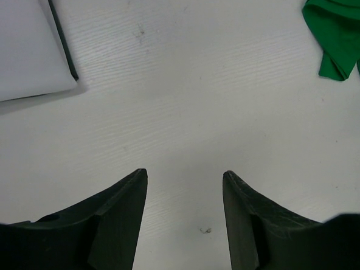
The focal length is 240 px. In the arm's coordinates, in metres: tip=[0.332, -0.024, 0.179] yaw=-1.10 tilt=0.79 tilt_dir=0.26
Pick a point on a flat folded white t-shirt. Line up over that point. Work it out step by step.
Flat folded white t-shirt: pixel (27, 53)
Going straight down, the gripper lands at: (161, 147)
Offset right in the picture ≈ -0.135 m
Offset up in the picture ≈ 0.100 m
Picture right, in the arm's axes = (cos(yaw), sin(yaw)) = (cos(-1.10), sin(-1.10)) = (0.454, -0.891)
Picture up, in the arm's axes = (-sin(yaw), cos(yaw)) = (0.891, 0.454)
Move = offset right * picture right + offset up * picture up = -0.135 * (0.454, -0.891) + 0.100 * (0.891, 0.454) = (0.028, 0.166) m
Goal = tip + move = (0.332, -0.024) + (0.028, 0.166) = (0.360, 0.142) m
Length of the move = sqrt(0.028^2 + 0.166^2) = 0.168 m
Lined up before the move (within 0.02 m)? 0.168 >= 0.02, so no
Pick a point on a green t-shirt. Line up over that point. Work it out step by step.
Green t-shirt: pixel (346, 34)
Going straight down, the gripper lands at: (161, 147)
Offset right in the picture ≈ 0.252 m
Offset up in the picture ≈ 0.155 m
Picture right, in the arm's axes = (cos(yaw), sin(yaw)) = (cos(-1.10), sin(-1.10)) = (0.454, -0.891)
Picture up, in the arm's axes = (-sin(yaw), cos(yaw)) = (0.891, 0.454)
Move = offset right * picture right + offset up * picture up = 0.252 * (0.454, -0.891) + 0.155 * (0.891, 0.454) = (0.253, -0.154) m
Goal = tip + move = (0.332, -0.024) + (0.253, -0.154) = (0.585, -0.178) m
Length of the move = sqrt(0.253^2 + (-0.154)^2) = 0.296 m
Lined up before the move (within 0.02 m)? 0.296 >= 0.02, so no
